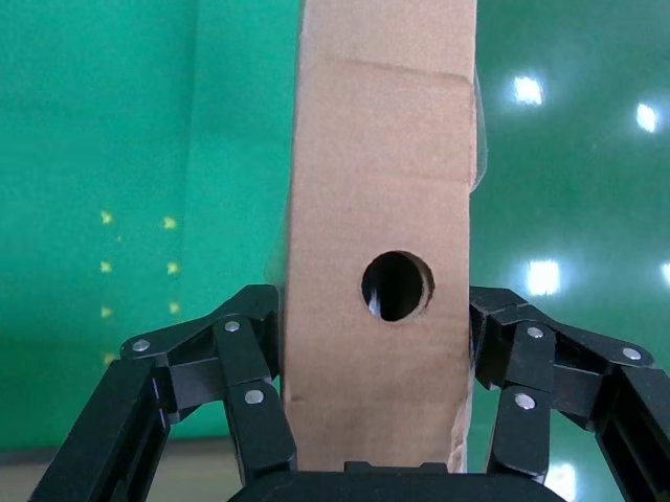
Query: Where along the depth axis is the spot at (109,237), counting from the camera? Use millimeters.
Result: approximately 545mm
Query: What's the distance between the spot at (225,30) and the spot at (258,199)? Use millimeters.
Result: approximately 247mm
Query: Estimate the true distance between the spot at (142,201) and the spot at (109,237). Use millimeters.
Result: approximately 59mm
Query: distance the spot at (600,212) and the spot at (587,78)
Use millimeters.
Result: approximately 239mm
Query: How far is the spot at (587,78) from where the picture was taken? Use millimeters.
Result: approximately 775mm
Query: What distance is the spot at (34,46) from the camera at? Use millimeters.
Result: approximately 561mm
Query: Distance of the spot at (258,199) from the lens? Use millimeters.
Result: approximately 615mm
